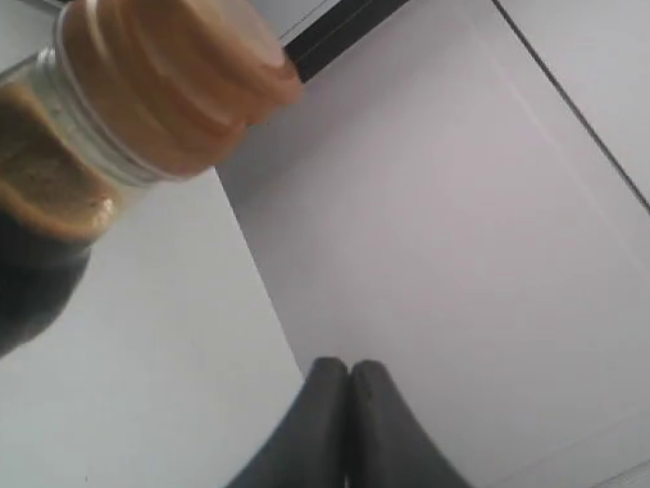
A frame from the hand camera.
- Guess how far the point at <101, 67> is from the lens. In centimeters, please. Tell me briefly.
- The range from the camera to the point at <101, 67> is 12.1 cm.
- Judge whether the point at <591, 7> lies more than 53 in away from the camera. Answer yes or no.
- no
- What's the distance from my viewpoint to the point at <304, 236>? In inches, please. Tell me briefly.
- The camera is separated from the point at <304, 236> by 45.9 in.
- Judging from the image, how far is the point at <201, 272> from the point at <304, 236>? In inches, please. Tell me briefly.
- The straight-line distance between the point at <201, 272> and the point at <304, 236> is 24.8 in.
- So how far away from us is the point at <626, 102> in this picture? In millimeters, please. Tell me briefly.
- The distance between the lens and the point at <626, 102> is 938 mm.
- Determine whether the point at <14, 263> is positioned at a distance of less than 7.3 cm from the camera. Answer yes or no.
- no
